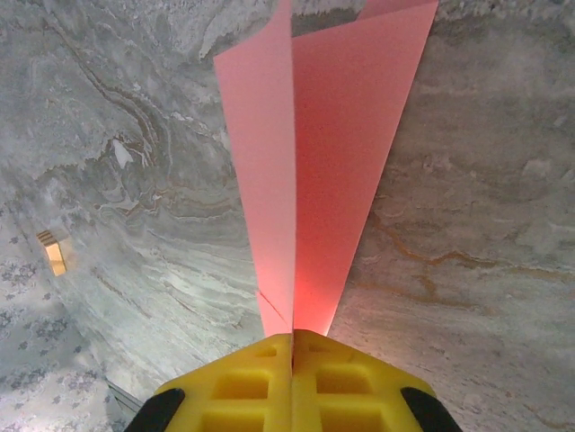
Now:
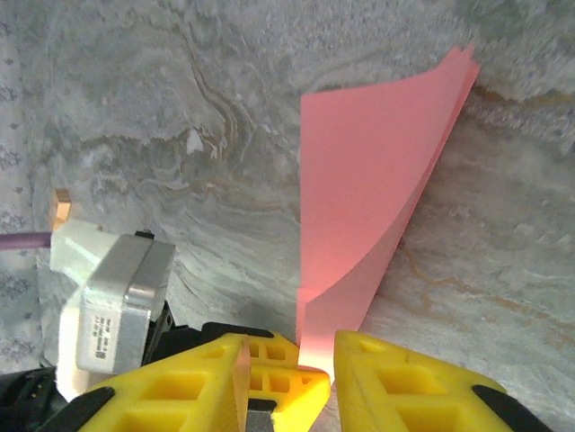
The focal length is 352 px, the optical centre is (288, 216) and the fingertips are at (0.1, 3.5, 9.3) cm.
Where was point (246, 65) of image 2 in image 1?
[126, 43]
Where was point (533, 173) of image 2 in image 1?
[530, 79]
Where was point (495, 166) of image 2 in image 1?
[469, 85]
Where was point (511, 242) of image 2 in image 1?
[522, 190]
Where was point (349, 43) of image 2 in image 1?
out of view
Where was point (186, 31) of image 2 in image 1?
[54, 23]
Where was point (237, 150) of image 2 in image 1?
[163, 151]
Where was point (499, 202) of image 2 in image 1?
[489, 137]
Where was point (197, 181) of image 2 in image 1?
[143, 195]
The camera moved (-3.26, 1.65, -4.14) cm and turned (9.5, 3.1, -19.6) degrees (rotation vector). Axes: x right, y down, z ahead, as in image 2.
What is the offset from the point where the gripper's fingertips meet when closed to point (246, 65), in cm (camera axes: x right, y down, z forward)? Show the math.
In image 1: (126, 43)
Lens distortion: small
Without the rotation = (126, 43) rotated by (-9.5, -3.1, 19.6) degrees = (171, 63)
Shift in x = 171 - 246 = -75 px
Pixels from centre = 171 - 288 = -117 px
Depth = (focal length · move right - pixels from centre · move ahead) / shift = (352 · (-3.26) - (-117) · (-4.14)) / (-75) = (-1147.52 - 484.38) / (-75) = -1631.9 / (-75) = 21.8 cm
Right of the camera = (x - centre x) · depth / focal length = (246 - 288) · 21.8 / 352 = -2.6 cm
Down from the camera = (y - centre y) · depth / focal length = (65 - 216) · 21.8 / 352 = -9.4 cm
Offset = (right, down, depth) - fingertips = (-2.6, -9.4, 21.8) - (0.1, 3.5, 9.3) = (-2.7, -12.9, 12.5) cm
Is that point where the fingertips would close? no
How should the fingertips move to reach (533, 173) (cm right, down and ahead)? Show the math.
In image 1: (530, 79)
Lens distortion: small
Without the rotation = (530, 79) rotated by (-9.5, -3.1, 19.6) degrees = (517, 224)
Shift in y = 224 - 173 = 51 px
Pixels from centre = 224 - 216 = 8 px
Depth = (focal length · move down - pixels from centre · move ahead) / shift = (352 · 1.65 - 8 · (-4.14)) / 51 = (580.8 - (-33.12)) / 51 = 613.92 / 51 = 12.0 cm
Right of the camera = (x - centre x) · depth / focal length = (533 - 288) · 12.0 / 352 = 8.4 cm
Down from the camera = (y - centre y) · depth / focal length = (173 - 216) · 12.0 / 352 = -1.5 cm
Offset = (right, down, depth) - fingertips = (8.4, -1.5, 12.0) - (0.1, 3.5, 9.3) = (8.3, -5.0, 2.7) cm
Is that point where the fingertips would close? no
